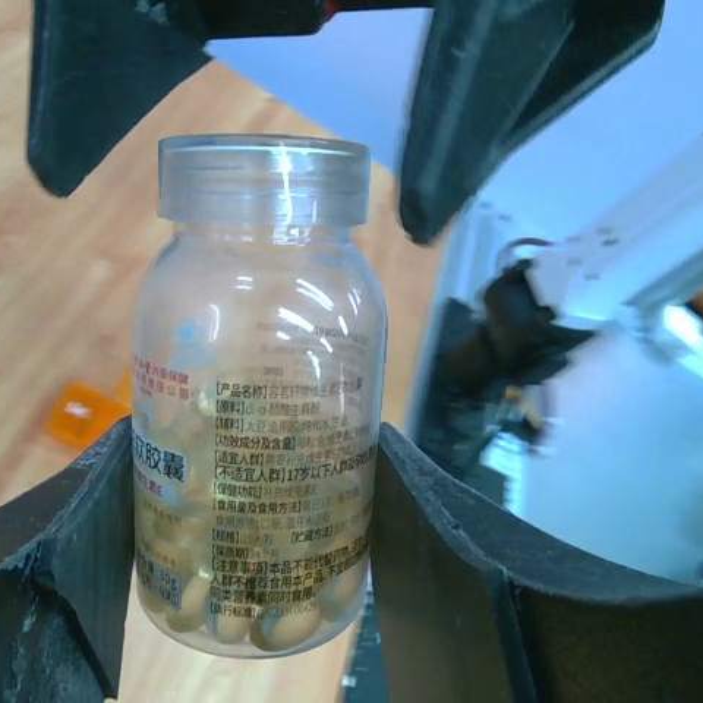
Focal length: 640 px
Any idea how wide the bottle at 258,359 is (inches)? No need to be exact. Answer in JSON. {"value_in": 2}
I'm curious how long the bottle at 258,359 is. I need it in inches. No need to be exact. Answer in JSON. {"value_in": 4}
How far away from the viewer does the bottle at 258,359 sit (inches)? No need to be exact. Answer in JSON. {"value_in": 4}
